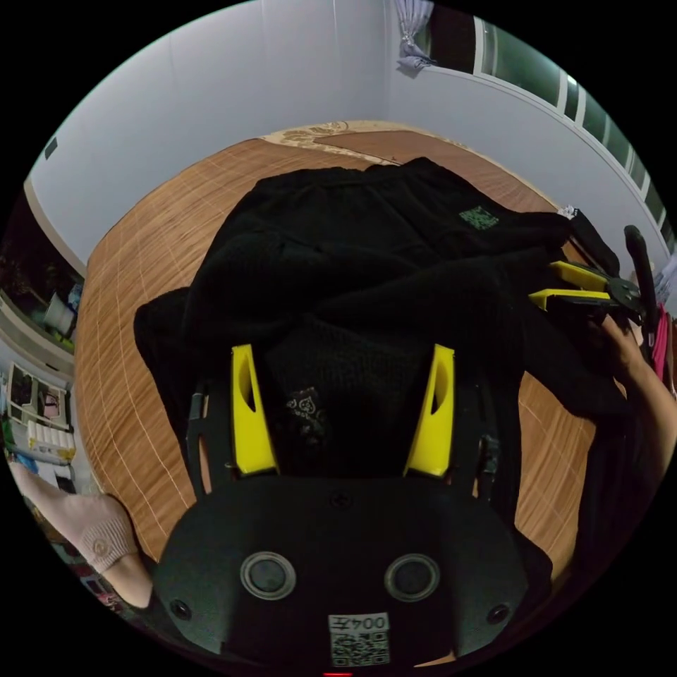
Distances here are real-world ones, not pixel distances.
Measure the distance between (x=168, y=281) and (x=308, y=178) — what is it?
1.068 feet

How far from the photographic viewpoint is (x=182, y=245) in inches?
11.58

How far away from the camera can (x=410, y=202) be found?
28.5cm

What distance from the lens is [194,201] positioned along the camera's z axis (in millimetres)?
375

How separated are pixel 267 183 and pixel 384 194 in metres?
0.24

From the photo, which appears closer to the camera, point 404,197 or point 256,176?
point 404,197

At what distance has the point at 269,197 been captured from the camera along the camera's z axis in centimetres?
28.9

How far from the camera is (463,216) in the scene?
286 mm

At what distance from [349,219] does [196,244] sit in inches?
11.48

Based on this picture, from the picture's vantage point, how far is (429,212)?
0.28 meters

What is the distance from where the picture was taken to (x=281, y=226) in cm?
25.5

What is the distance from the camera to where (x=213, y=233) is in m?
0.30

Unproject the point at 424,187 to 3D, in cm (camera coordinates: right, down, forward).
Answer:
(16.5, -31.7, 30.9)

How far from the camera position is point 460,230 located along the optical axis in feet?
0.87

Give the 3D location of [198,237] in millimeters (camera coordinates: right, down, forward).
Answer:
(-287, -211, 299)

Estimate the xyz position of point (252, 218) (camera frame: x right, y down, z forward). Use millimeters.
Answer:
(-145, -202, 264)

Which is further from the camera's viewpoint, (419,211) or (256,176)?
(256,176)

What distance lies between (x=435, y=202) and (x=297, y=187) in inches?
10.20

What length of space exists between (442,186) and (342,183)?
221mm

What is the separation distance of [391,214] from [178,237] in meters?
0.44
